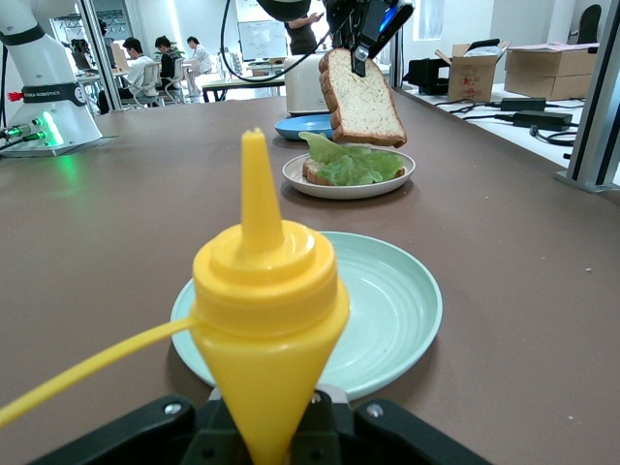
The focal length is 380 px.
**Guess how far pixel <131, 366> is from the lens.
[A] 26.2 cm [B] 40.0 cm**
A

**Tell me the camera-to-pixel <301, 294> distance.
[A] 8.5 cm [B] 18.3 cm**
A

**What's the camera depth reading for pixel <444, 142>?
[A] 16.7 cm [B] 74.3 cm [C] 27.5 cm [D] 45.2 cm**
B

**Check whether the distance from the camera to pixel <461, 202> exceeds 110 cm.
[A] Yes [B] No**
B

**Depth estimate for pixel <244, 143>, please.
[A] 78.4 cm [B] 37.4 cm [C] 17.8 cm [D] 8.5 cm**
D

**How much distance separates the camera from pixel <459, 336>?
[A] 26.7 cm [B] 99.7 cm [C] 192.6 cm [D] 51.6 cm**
A

